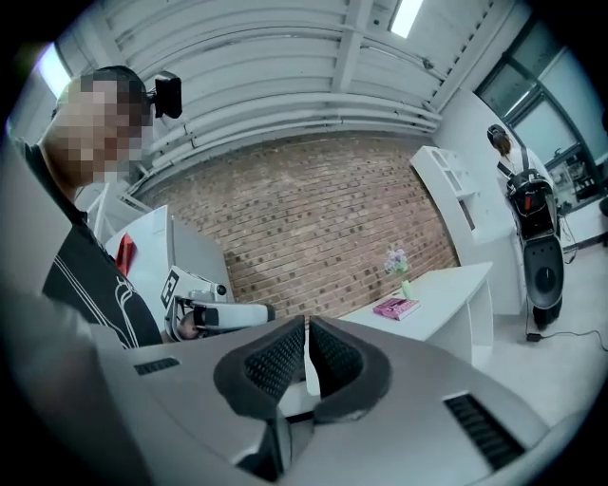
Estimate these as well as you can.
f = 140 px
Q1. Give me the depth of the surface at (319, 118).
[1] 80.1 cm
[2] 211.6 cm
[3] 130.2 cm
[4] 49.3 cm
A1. [3]

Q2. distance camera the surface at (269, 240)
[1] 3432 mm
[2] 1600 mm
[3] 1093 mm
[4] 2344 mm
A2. [3]

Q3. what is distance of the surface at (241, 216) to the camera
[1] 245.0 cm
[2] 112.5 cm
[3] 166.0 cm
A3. [2]

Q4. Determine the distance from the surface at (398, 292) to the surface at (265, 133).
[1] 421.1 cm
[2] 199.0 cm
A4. [2]

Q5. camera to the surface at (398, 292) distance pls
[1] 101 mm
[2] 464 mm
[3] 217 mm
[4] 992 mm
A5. [4]

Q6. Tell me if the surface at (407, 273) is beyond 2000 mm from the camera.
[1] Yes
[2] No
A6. [2]

